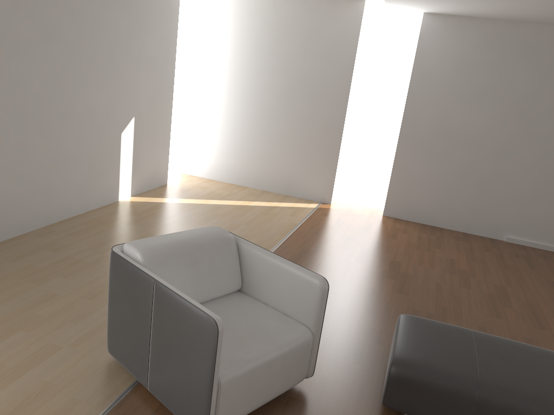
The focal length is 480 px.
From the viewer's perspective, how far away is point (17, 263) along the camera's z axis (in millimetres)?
3630

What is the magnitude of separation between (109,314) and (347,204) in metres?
4.50

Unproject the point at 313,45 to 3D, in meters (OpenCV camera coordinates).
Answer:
(0.46, -2.06, 6.09)

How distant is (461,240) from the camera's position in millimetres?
5704

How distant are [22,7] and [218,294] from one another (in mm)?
2786

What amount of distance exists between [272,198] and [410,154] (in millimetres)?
1862

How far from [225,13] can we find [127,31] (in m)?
1.80

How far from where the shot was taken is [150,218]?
500cm

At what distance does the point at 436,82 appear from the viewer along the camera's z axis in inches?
226

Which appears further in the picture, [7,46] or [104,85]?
[104,85]

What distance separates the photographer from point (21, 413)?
2206 millimetres

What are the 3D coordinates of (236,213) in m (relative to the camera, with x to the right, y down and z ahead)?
(-0.47, 0.07, 5.56)

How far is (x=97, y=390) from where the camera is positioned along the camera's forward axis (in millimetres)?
2412

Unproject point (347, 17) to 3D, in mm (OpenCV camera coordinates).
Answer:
(866, -2339, 5884)

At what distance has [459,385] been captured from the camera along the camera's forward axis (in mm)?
2335

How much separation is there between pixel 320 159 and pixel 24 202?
3620 millimetres

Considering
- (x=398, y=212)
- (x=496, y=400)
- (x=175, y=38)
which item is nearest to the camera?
(x=496, y=400)

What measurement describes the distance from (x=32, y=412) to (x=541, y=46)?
5.80 metres

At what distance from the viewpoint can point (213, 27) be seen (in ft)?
21.1

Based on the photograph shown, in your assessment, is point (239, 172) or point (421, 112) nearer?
point (421, 112)

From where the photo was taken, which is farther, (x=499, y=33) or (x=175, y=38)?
(x=175, y=38)

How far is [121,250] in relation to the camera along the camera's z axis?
2521 millimetres

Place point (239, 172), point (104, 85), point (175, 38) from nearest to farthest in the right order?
point (104, 85)
point (175, 38)
point (239, 172)
